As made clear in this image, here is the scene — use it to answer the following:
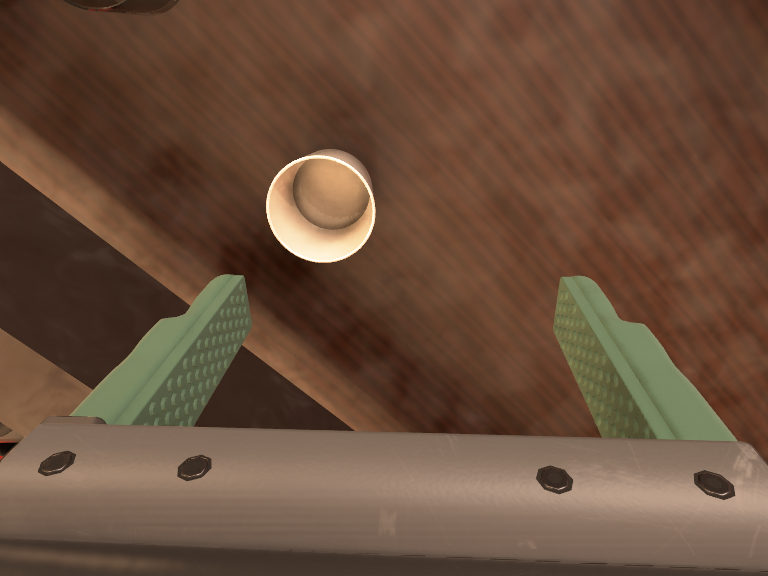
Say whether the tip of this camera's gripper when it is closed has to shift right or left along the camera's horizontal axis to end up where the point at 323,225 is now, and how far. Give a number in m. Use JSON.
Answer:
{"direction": "left", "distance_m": 0.058}

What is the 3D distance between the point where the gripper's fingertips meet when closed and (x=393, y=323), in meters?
0.32

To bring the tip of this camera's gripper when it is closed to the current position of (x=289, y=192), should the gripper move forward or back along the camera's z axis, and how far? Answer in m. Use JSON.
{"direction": "forward", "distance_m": 0.250}

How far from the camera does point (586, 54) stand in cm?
38.6

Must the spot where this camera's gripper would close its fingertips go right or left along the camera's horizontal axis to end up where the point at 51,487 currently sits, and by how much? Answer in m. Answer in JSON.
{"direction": "left", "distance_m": 0.051}

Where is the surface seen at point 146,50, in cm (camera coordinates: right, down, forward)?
(-18.8, -18.8, 39.1)

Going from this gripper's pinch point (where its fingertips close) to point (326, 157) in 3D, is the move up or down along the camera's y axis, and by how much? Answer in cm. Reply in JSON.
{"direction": "up", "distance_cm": 9.6}

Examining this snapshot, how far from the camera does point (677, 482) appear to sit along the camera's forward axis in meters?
0.07

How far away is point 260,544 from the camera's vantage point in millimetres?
61

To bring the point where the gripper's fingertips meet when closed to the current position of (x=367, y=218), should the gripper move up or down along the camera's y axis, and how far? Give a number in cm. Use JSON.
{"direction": "up", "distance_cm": 6.1}

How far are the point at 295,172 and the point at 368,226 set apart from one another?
0.283 feet

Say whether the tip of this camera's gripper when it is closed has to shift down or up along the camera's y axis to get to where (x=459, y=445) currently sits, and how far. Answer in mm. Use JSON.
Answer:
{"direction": "down", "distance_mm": 19}

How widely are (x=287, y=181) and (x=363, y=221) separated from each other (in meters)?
0.07

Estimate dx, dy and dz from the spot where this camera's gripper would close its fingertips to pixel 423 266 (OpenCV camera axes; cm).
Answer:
(3.2, -2.5, 29.4)

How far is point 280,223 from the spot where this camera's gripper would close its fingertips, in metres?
0.24

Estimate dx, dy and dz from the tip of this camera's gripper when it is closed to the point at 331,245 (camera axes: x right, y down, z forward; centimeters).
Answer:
(-4.8, -3.9, 23.9)

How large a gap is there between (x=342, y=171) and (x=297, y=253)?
88 mm

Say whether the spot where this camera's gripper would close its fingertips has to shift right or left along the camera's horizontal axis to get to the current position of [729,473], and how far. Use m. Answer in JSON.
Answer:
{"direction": "right", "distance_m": 0.042}

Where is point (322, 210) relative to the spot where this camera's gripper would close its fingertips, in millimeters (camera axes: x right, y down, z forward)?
(-58, -72, 266)

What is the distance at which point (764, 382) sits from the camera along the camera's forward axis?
0.50 metres
